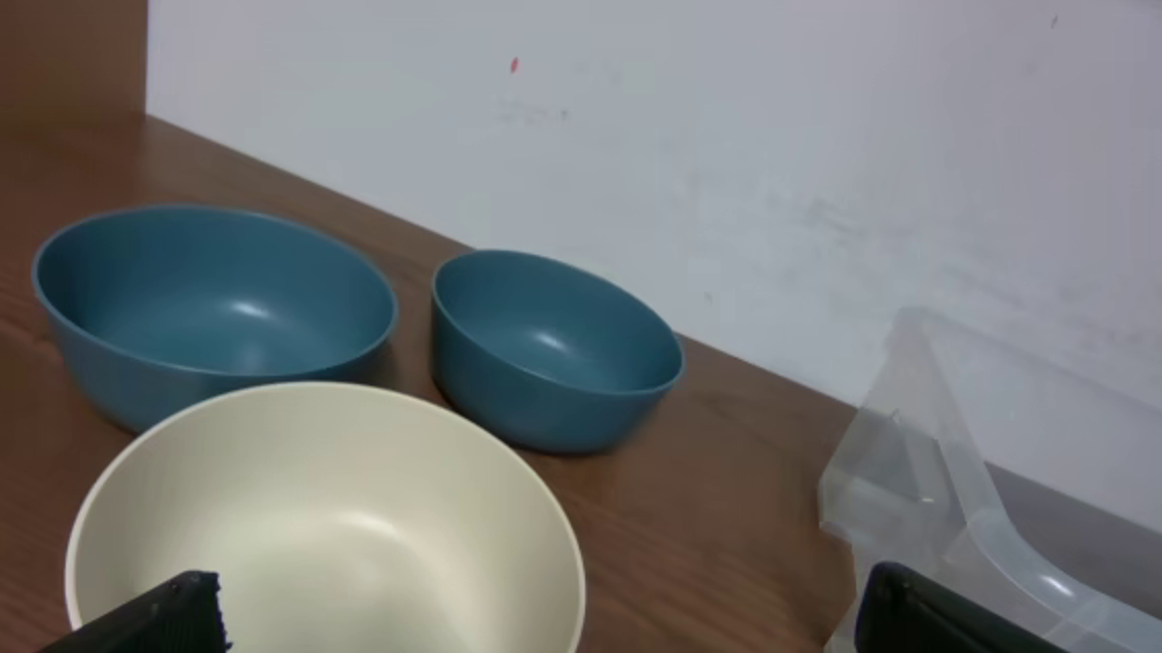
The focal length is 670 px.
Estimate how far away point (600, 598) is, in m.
0.327
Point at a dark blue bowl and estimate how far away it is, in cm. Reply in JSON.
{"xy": [557, 356], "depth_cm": 50.1}
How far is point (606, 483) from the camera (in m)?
0.406
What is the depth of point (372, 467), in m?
0.304
